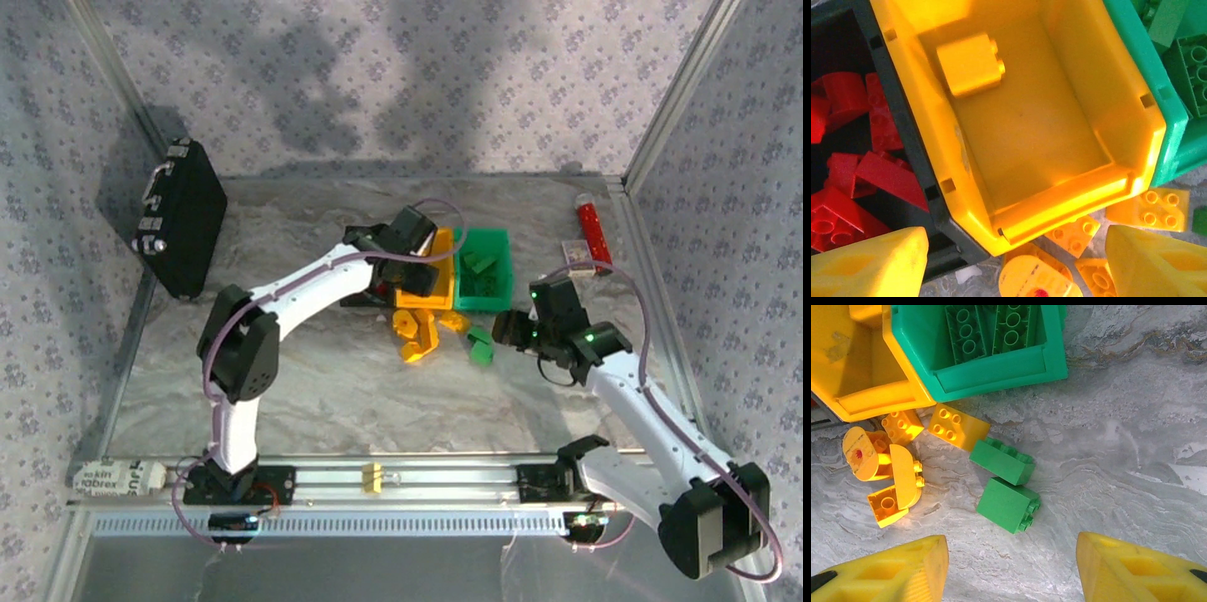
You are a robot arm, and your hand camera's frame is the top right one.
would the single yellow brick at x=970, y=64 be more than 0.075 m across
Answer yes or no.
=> no
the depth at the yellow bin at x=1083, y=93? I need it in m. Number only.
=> 0.188
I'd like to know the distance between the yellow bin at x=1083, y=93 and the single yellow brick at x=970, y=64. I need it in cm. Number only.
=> 8.8
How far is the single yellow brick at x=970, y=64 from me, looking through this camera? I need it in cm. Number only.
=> 17.6
